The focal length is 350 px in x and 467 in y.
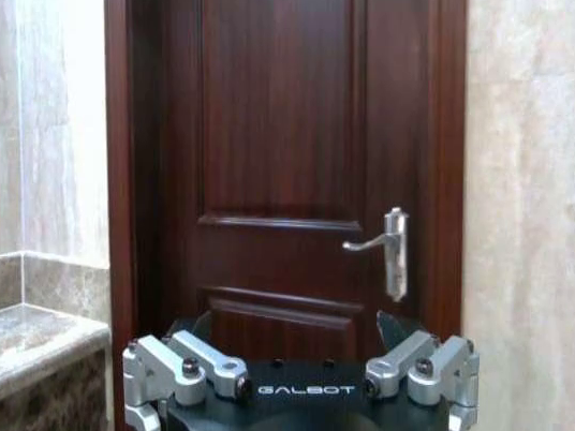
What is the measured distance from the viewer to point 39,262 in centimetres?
99.1

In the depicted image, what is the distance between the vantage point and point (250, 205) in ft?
2.85

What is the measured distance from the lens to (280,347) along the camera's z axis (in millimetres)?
858

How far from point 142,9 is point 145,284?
538 mm

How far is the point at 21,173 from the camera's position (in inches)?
40.30

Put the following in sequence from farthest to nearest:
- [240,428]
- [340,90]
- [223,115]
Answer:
[223,115], [340,90], [240,428]

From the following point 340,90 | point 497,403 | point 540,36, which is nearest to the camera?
point 540,36

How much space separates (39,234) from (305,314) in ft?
2.66

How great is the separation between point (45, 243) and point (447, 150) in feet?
3.52

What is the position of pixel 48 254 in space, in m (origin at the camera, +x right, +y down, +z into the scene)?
(-0.696, 0.085, 0.987)

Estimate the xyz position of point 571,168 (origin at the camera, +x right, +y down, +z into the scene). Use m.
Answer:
(0.441, -0.055, 0.552)

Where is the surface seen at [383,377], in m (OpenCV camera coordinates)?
(0.035, 0.044, 0.128)

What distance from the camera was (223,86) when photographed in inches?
34.57

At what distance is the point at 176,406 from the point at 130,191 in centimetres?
83.2

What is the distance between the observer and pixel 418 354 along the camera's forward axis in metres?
0.15

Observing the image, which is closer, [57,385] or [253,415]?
[253,415]

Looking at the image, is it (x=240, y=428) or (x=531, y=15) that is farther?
(x=531, y=15)

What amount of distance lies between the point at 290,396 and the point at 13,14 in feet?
4.32

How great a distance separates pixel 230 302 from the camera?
2.961ft

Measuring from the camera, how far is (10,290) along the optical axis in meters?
0.99

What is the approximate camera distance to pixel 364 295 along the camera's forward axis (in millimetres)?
775

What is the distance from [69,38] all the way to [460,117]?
1008 millimetres
